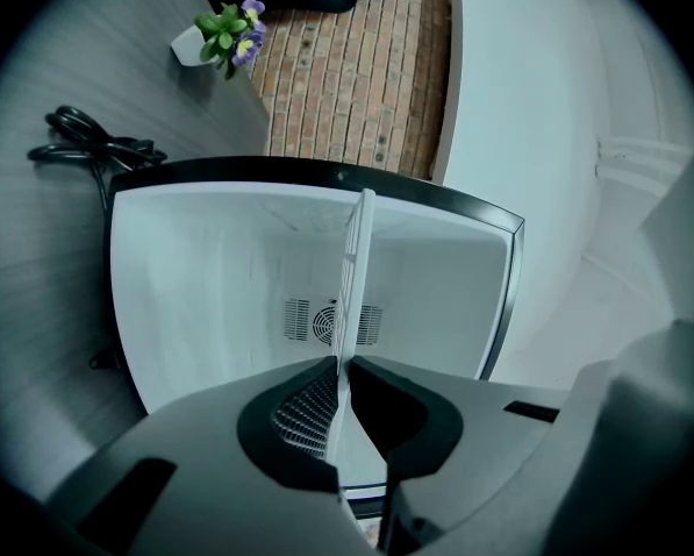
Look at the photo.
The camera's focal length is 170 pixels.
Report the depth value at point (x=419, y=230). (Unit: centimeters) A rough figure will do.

approx. 18 centimeters

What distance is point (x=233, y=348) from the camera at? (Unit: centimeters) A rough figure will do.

approx. 33 centimeters

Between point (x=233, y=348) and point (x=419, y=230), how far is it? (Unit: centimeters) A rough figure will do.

approx. 42 centimeters

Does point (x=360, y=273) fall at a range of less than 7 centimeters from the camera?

no

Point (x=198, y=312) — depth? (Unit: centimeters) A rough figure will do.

approx. 26 centimeters

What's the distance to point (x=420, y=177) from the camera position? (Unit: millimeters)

approx. 640 millimeters

